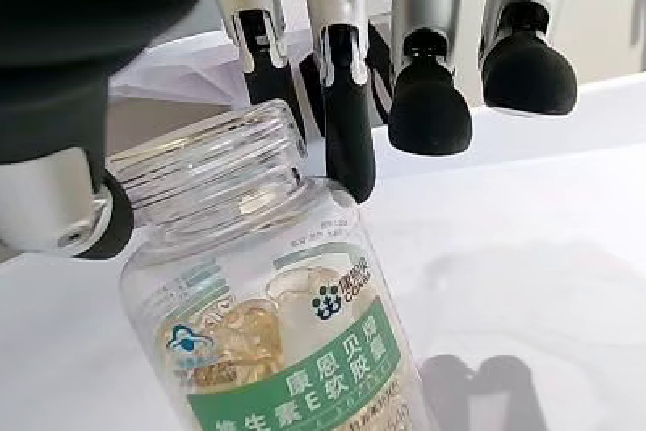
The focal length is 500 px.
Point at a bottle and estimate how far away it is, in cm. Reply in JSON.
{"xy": [260, 312], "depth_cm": 8.1}
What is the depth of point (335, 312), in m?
0.09
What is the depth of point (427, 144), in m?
0.10
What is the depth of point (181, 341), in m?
0.08
